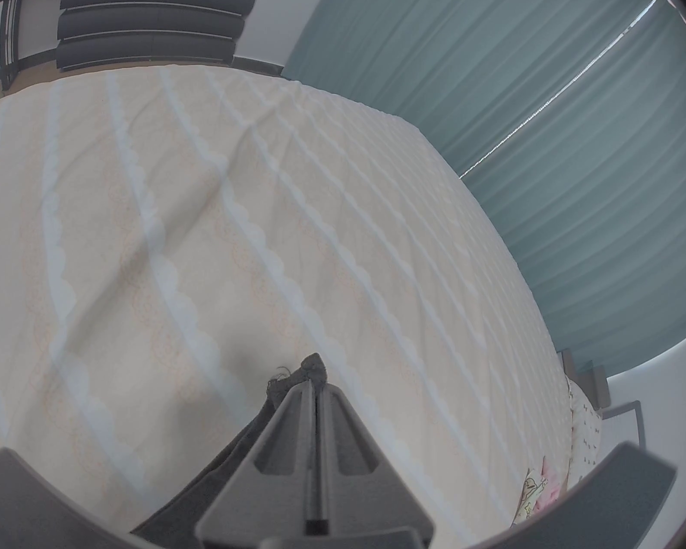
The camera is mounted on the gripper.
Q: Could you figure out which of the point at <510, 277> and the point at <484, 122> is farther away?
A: The point at <484, 122>
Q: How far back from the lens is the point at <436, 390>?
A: ~0.224 meters
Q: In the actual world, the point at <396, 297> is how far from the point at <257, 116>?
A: ~0.300 meters
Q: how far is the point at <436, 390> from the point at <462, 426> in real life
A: ~0.071 meters
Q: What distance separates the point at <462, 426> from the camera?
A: ~0.226 meters
